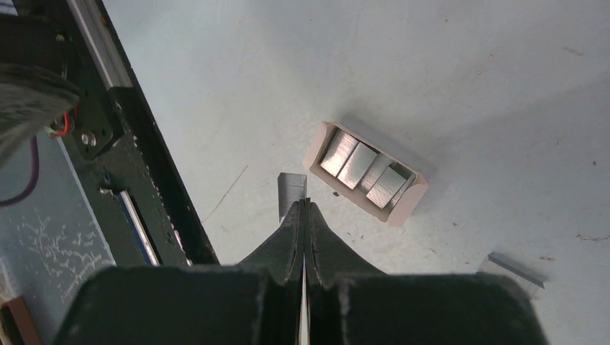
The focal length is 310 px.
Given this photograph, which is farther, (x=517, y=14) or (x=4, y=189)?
(x=4, y=189)

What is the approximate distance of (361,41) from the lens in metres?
0.17

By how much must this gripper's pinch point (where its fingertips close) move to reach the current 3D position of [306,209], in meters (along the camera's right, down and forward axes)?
(0.001, -0.002, -0.022)

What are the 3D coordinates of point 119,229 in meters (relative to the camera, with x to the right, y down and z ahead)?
(-0.197, 0.060, 0.322)

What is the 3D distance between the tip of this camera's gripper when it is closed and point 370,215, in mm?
54

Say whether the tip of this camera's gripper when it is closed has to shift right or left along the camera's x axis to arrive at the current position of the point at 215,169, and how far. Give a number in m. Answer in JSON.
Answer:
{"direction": "left", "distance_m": 0.070}

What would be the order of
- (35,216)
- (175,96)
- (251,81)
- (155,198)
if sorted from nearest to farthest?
(251,81)
(175,96)
(155,198)
(35,216)

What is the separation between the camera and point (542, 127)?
0.14 meters

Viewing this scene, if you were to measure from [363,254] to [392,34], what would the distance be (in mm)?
127

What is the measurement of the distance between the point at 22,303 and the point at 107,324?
694mm

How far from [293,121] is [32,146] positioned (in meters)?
0.37

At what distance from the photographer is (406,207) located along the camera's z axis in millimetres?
160

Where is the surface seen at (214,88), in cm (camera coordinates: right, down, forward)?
(-6.8, -6.1, 22.4)

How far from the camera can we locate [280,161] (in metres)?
0.21

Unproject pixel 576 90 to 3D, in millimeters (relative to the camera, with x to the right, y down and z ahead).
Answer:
(113, -34, 128)

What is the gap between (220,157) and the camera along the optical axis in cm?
23.6

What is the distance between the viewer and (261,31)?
0.20m

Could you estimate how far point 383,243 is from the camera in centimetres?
18.5

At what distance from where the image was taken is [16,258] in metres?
0.49

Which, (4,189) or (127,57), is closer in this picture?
(127,57)

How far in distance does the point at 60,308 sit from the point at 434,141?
56.0cm

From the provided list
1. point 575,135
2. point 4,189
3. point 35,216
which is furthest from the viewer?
point 4,189

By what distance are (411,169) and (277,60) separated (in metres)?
0.11

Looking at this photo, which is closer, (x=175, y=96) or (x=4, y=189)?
(x=175, y=96)

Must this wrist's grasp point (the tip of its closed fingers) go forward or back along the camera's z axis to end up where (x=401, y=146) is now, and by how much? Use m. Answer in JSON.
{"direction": "forward", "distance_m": 0.019}

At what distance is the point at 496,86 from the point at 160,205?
0.27 meters

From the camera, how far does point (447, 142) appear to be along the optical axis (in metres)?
0.16
